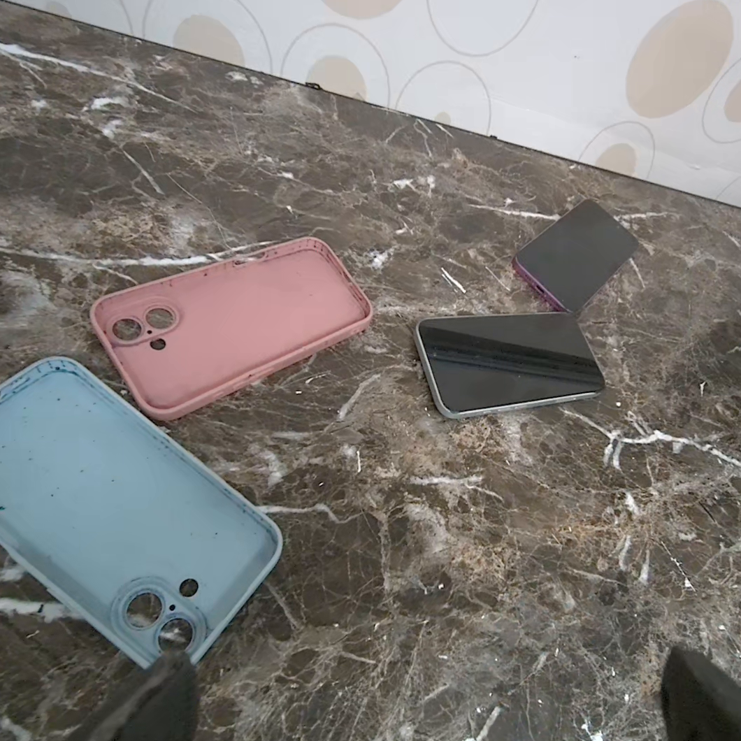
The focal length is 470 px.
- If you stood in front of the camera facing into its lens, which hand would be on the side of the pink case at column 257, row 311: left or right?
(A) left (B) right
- (B) right
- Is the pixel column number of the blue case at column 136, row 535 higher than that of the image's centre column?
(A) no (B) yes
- (A) no
